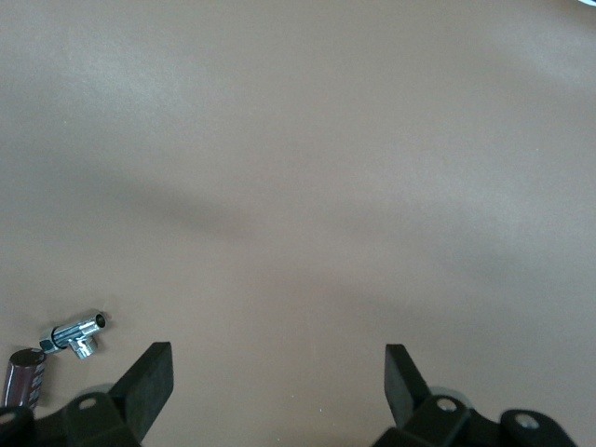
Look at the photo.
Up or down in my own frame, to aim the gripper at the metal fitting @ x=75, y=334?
Down
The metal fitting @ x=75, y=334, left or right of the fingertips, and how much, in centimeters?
21.1 cm left
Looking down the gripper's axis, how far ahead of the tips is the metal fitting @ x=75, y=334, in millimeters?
Roughly 181 mm
